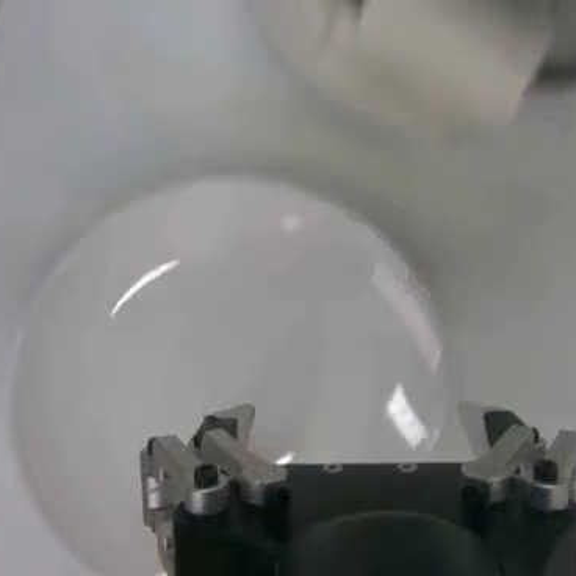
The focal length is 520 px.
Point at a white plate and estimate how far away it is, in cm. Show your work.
Location: (230, 299)
Endpoints: (18, 441), (411, 274)
Span in the image = √((411 − 18)² + (441 − 274)²) = 427 px
Physical span ≈ 30.3 cm
Distance from the camera = focal length × physical span / span in the image = 520 × 30.3 / 427 = 36.9 cm
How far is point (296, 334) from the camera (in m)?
0.398
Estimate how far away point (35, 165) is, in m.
0.353
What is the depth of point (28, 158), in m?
0.352
